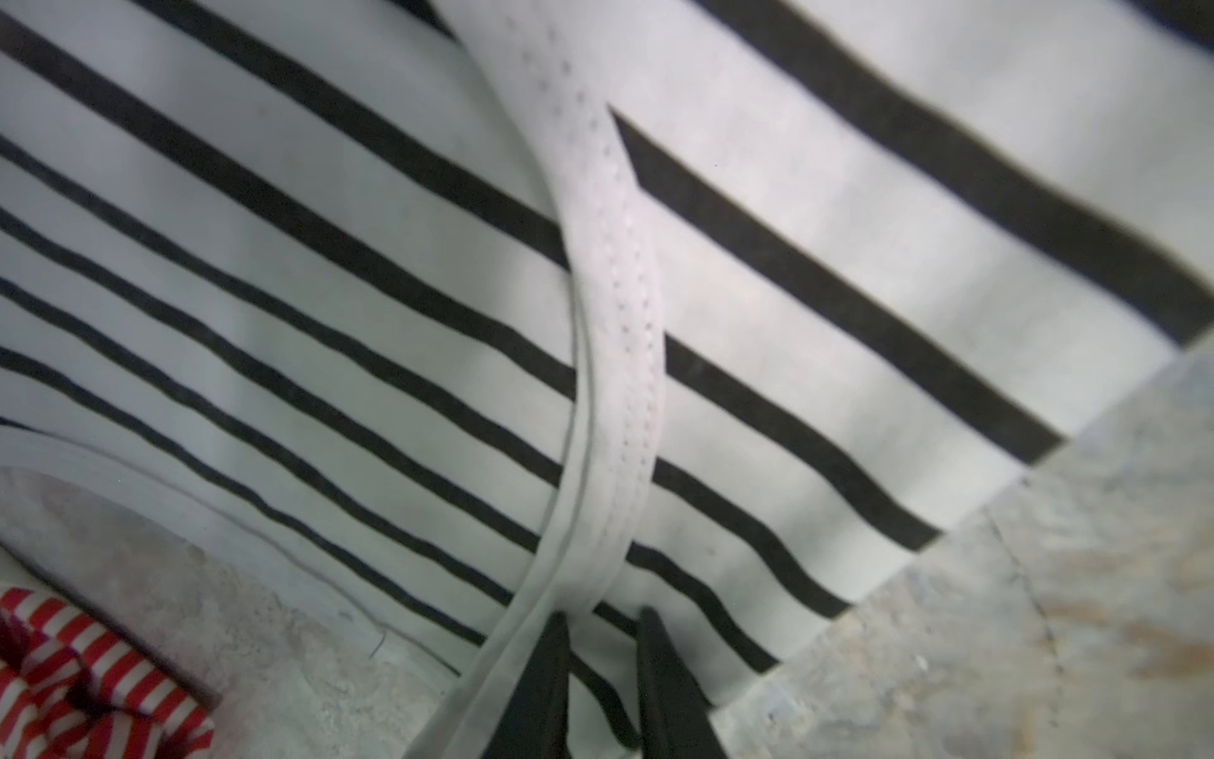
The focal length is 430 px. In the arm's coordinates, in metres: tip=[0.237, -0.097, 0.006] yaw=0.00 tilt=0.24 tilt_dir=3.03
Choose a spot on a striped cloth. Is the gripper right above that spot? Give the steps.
Striped cloth: at (111, 713)
Going straight down, the gripper lands at: (595, 635)
Gap right in the picture ≈ -0.159 m
Gap up in the picture ≈ -0.062 m
Picture right, in the arm's axes = (cos(yaw), sin(yaw)) = (cos(0.00), sin(0.00)) = (1.000, 0.000)
Picture up, in the arm's axes = (-sin(yaw), cos(yaw)) = (0.000, 1.000)
Move = gap right × picture right + gap up × picture up = -0.159 × (1.000, 0.000) + (-0.062) × (0.000, 1.000) = (-0.159, -0.062) m
Target = tip + move = (0.237, -0.097) + (-0.159, -0.062) = (0.078, -0.159) m
Length of the move = √((-0.159)² + (-0.062)²) = 0.171 m
Lined up (within 0.02 m)? 0.171 ≥ 0.02, so no
